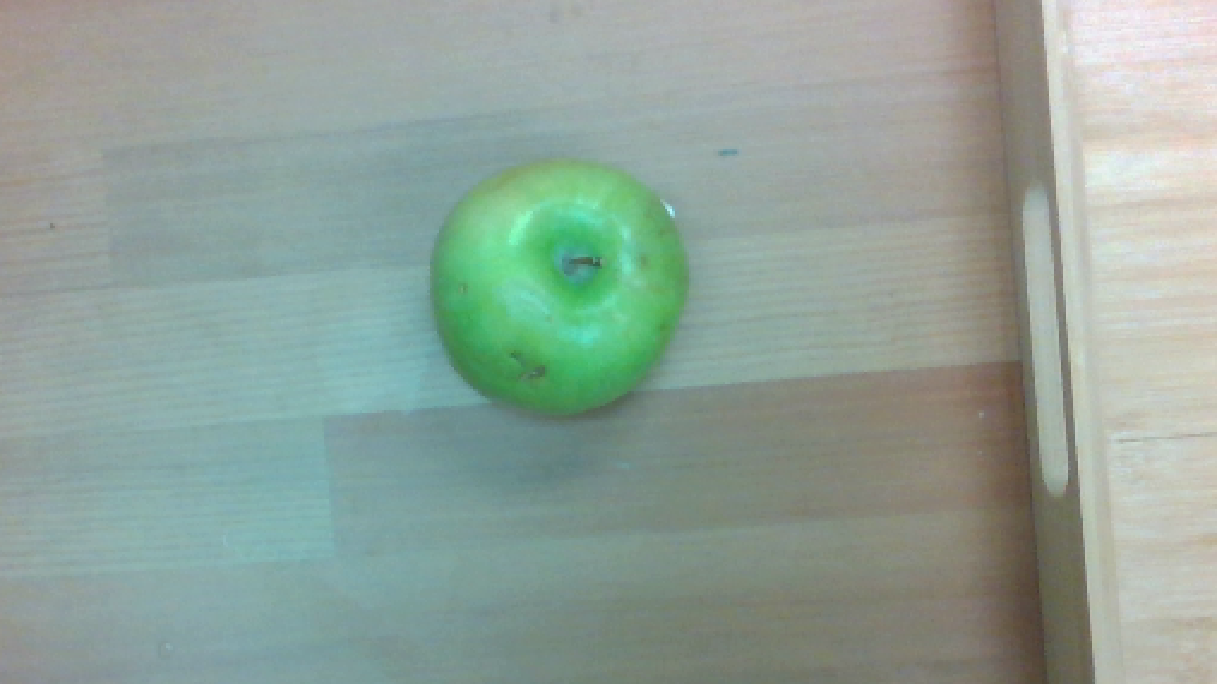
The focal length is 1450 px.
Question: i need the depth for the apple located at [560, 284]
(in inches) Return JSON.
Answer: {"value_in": 14.8}

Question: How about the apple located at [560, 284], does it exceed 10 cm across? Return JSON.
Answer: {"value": false}

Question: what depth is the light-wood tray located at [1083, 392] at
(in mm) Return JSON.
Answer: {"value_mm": 374}

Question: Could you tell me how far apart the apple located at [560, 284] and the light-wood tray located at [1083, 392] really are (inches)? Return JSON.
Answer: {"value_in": 5.4}

